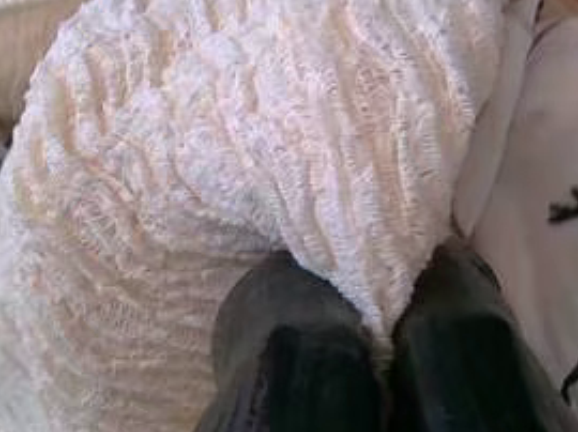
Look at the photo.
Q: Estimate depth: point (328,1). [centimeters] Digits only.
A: 9.7
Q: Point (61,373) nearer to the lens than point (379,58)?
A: No
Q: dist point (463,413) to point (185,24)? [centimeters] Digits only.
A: 6.5
